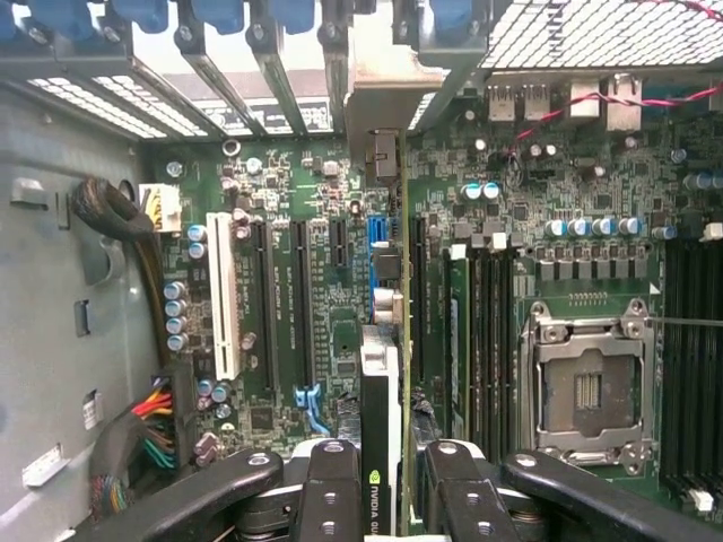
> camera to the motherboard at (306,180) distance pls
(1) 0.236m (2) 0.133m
(1) 0.236m
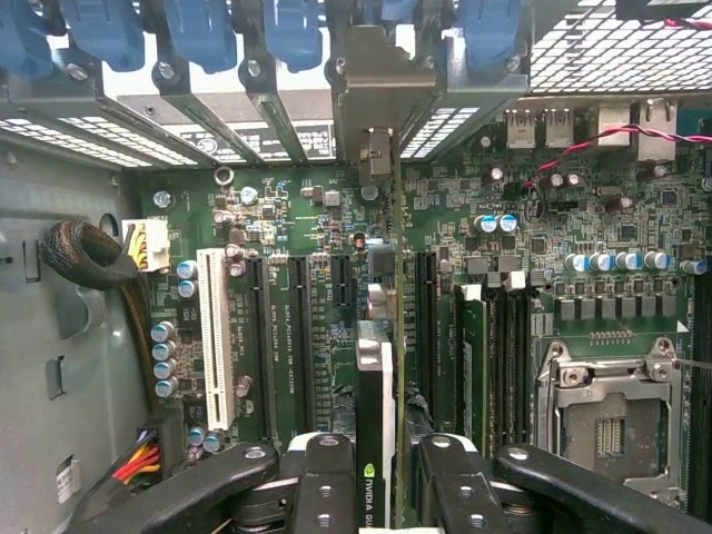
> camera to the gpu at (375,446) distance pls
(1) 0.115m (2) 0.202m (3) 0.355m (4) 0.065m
(1) 0.115m
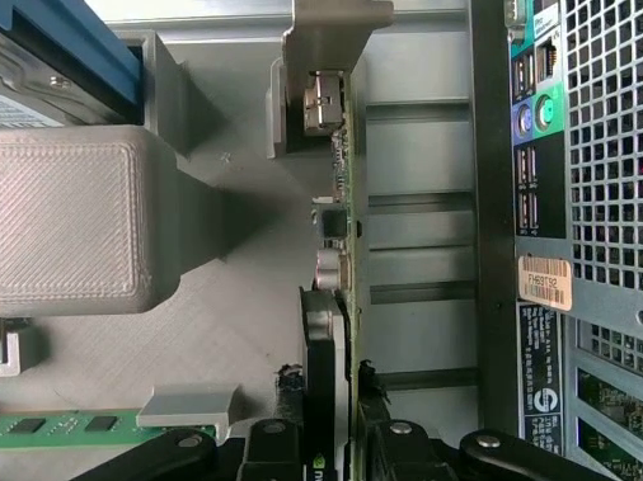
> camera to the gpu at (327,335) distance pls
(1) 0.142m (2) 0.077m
(1) 0.142m
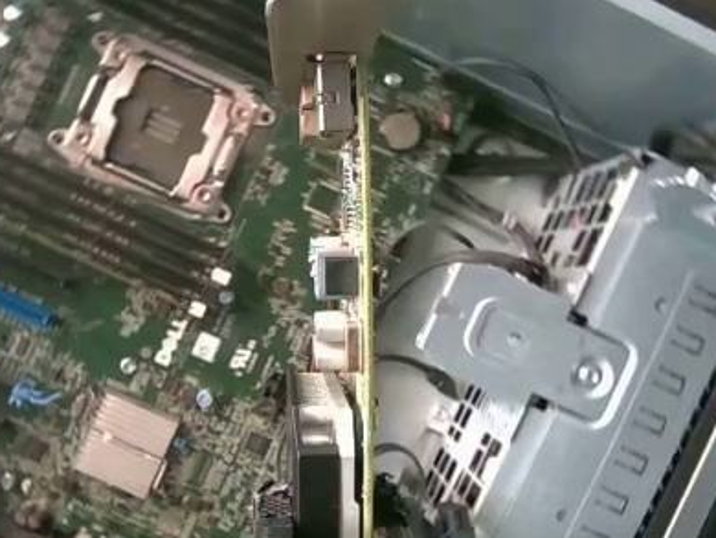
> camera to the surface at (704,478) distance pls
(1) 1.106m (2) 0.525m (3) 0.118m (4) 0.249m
(4) 0.249m
